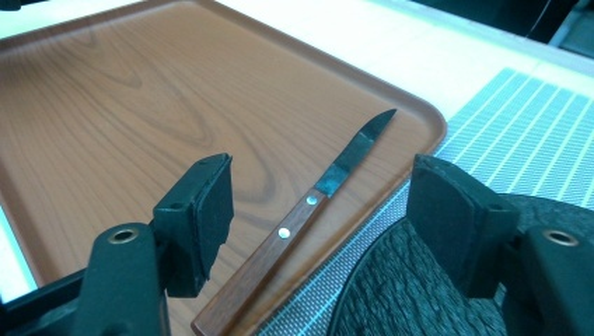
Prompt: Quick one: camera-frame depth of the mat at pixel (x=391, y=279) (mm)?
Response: 141 mm.

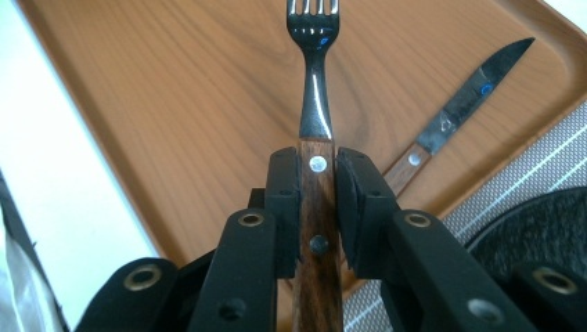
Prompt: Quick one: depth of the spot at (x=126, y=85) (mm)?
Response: 181 mm.

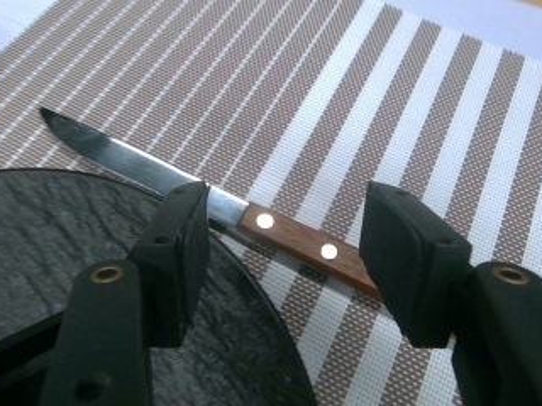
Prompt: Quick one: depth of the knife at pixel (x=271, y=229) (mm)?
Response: 145 mm.

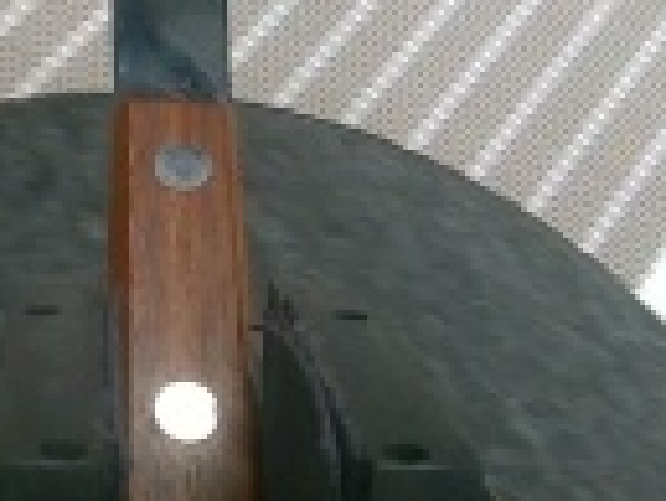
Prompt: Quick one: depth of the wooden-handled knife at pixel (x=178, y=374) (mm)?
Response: 99 mm.

